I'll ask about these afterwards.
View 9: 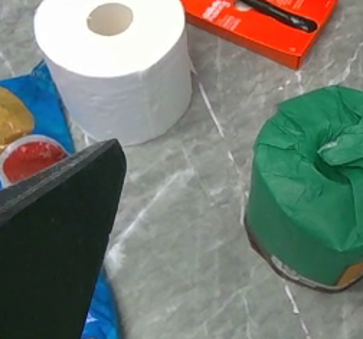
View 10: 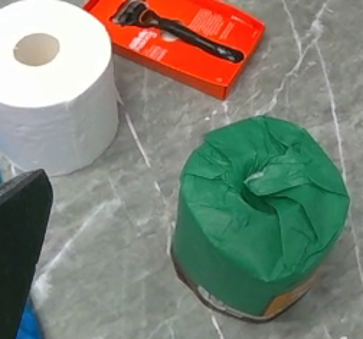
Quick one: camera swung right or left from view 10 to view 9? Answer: Left
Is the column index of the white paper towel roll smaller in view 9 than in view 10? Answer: No
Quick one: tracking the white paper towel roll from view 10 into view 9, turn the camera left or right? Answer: Right
